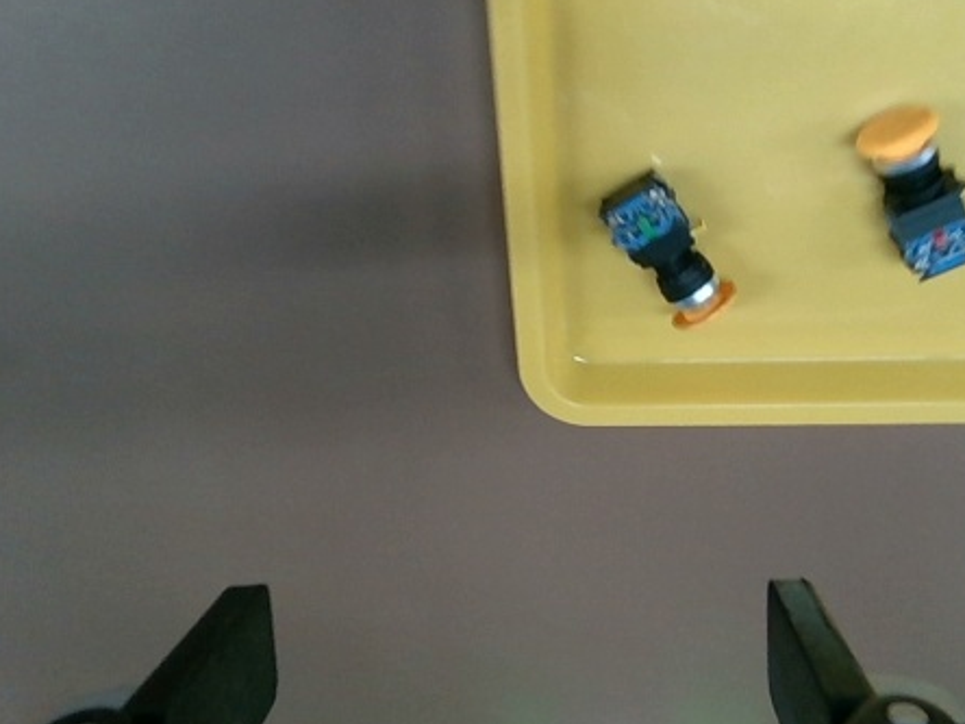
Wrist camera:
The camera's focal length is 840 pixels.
Which way is the orange-yellow cap @ column 898, row 133 from the fingertips, left or right, and how far?
right 0.161m

Does the yellow tray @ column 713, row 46 lie closer than 0.2m to the tips of the claw? True or false?
false

Distance from the jaw tips to the orange-yellow cap @ column 898, row 133 along the approach axis?
0.235m

How far should the fingers shift up or down, in the wrist frame, to be in line with the orange-yellow cap @ column 898, row 133?
up 0.105m

